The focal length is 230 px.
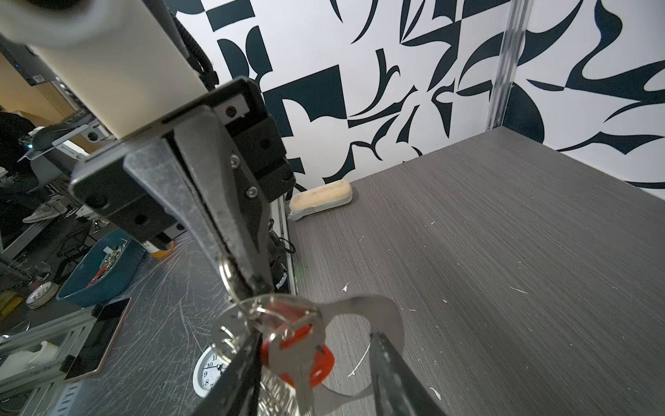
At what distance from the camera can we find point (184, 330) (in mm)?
496

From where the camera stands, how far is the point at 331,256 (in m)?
0.539

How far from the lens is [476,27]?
610 millimetres

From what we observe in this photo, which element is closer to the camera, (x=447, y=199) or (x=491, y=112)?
(x=447, y=199)

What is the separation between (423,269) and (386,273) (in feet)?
0.236

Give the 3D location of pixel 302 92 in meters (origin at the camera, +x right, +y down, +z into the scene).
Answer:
(-0.040, -0.295, 0.620)

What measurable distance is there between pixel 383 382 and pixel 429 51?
2.500 feet

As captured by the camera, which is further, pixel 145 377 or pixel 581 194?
pixel 581 194

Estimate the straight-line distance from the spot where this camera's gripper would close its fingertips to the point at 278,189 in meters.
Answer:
0.094

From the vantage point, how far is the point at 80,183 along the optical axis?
0.102m

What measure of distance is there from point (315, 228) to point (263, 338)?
530 mm

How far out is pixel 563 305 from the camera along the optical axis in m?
0.356

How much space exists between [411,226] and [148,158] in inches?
20.84

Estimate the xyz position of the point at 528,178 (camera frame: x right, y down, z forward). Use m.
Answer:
(0.502, -0.070, 0.549)

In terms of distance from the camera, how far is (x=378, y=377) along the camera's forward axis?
0.080 meters

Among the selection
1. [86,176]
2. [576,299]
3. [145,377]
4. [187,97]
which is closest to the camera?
[86,176]

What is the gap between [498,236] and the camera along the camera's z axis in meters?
0.464

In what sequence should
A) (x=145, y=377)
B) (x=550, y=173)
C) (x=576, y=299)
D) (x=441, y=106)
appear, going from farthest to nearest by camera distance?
(x=441, y=106) > (x=550, y=173) > (x=145, y=377) > (x=576, y=299)

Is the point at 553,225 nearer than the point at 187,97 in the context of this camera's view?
No

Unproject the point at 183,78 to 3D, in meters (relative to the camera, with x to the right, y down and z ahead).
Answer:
(-0.067, -0.062, 0.117)

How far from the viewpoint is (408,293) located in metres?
0.431

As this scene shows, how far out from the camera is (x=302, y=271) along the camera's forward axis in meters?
0.531

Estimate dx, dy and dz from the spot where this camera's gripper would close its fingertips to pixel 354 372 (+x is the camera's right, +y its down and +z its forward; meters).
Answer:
(0.060, 0.189, 0.272)

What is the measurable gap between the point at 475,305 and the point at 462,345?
2.73 inches

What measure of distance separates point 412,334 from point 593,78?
0.649m

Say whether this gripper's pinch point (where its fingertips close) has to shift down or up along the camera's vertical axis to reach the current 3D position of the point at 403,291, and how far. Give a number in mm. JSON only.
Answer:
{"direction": "down", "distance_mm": 93}

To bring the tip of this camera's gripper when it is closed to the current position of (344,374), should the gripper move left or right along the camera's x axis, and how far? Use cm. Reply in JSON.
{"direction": "right", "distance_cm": 4.5}
